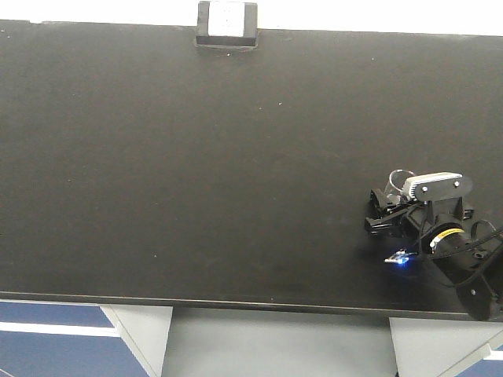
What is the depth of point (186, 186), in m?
0.667
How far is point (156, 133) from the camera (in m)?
0.754
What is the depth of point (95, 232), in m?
0.605
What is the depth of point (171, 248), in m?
0.591
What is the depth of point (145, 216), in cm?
62.6
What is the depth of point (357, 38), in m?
0.985
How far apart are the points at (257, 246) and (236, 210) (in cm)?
7.5
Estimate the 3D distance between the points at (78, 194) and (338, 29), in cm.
76.2
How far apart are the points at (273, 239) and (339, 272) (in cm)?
11.2
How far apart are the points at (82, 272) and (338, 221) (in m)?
0.398
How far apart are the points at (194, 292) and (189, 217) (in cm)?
13.2
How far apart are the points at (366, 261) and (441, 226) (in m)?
0.119
